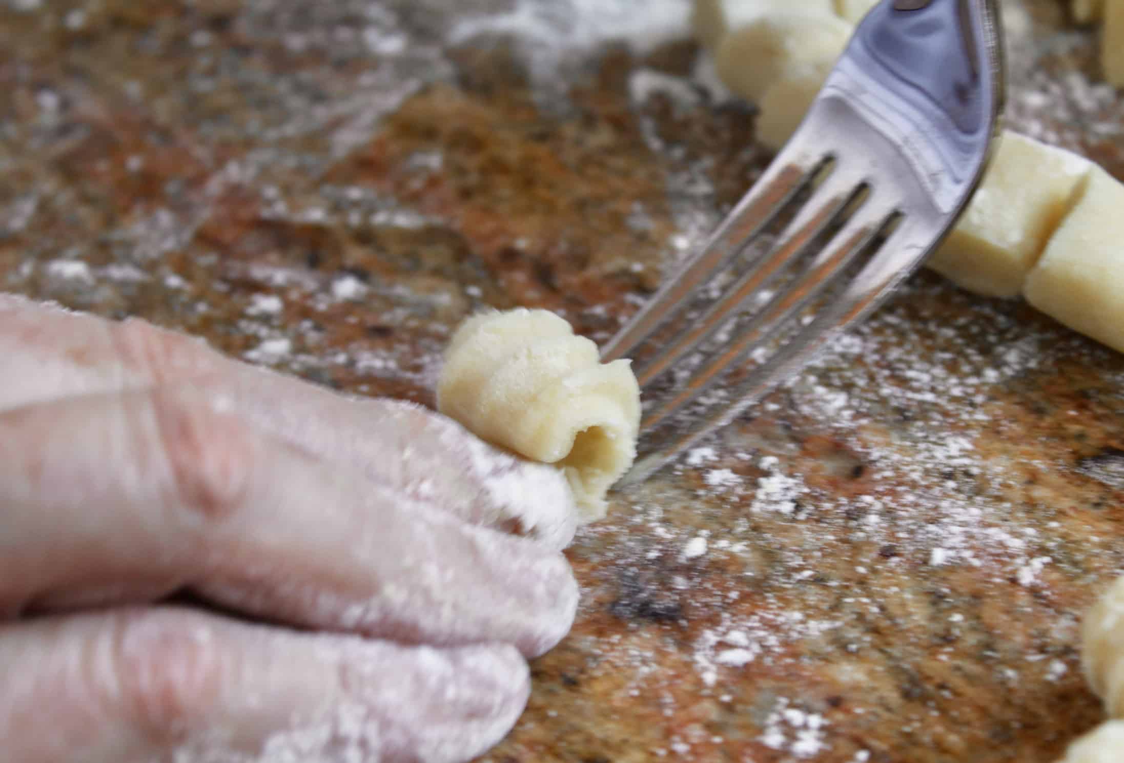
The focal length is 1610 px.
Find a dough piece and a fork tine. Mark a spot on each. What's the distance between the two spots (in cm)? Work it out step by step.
Dough piece: pixel (545, 399), depth ~ 17.2 cm
Fork tine: pixel (768, 330), depth ~ 19.1 cm
Difference across the image ~ 2.7 cm
Depth difference = 19.1 - 17.2 = 1.9 cm
Total distance = sqrt(difference across the image**2 + depth difference**2) = sqrt(2.7**2 + 1.9**2) = 3.3 cm
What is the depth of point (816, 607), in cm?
17.3
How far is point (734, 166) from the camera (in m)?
0.239
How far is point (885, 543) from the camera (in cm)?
17.9
